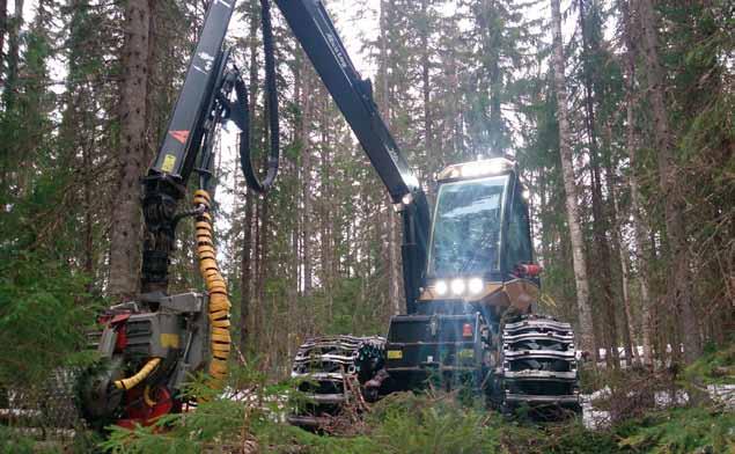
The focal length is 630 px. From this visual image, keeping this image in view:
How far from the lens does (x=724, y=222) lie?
619 cm

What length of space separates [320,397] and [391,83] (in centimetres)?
2197

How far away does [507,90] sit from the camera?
1931 cm

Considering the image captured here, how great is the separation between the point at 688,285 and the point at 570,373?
1554 millimetres

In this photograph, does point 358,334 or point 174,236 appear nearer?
point 174,236

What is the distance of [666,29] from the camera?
11188 millimetres

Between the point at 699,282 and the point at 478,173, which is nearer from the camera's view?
the point at 699,282

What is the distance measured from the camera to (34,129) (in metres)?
8.40

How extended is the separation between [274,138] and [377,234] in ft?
72.1

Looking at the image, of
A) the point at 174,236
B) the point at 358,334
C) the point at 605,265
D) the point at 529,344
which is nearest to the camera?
the point at 174,236

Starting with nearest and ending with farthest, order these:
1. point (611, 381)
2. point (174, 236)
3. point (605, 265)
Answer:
1. point (174, 236)
2. point (611, 381)
3. point (605, 265)

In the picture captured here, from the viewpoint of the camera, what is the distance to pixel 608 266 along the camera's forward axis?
15.2 m

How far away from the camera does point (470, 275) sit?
8.58m

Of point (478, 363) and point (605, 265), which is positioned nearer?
point (478, 363)

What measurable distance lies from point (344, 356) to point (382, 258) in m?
19.2

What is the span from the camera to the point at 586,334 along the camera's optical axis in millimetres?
13469

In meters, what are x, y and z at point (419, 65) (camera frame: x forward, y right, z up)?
(28.00, 2.30, 7.13)

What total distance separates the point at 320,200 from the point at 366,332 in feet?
35.7

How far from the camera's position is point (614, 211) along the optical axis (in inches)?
638

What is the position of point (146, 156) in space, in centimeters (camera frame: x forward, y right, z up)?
(909, -317, 100)

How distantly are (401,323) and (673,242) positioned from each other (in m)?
3.19

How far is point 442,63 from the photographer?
28.7 m

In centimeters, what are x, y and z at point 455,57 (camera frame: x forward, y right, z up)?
(2834, 393, 758)
